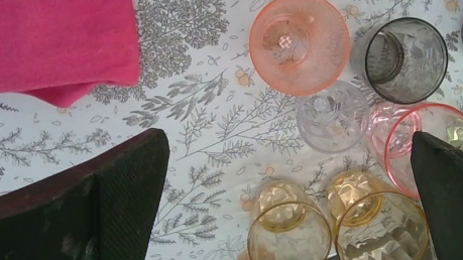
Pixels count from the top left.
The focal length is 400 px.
which way should the gripper go, right or left, to give the magenta cloth at (51, 22) more room?
right

Does a forward move of 420 mm leave the gripper's fingertips short of the magenta cloth at (51, 22)?
No.

